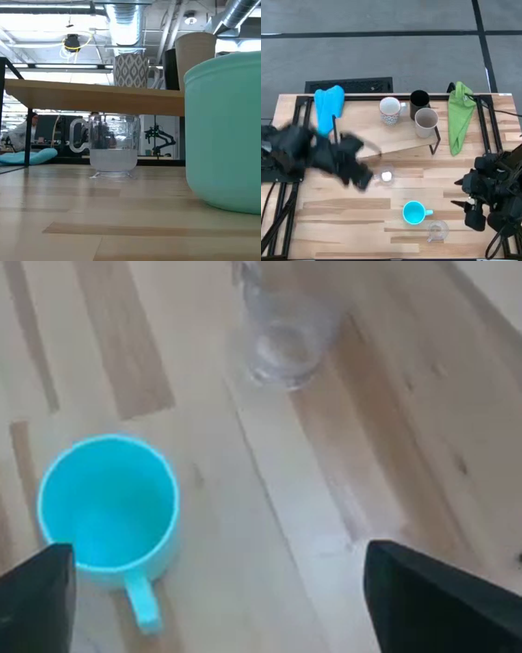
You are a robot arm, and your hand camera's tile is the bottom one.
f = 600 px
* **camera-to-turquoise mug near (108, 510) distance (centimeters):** 41.2
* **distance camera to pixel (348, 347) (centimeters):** 51.3
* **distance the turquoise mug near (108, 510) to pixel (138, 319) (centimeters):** 18.1
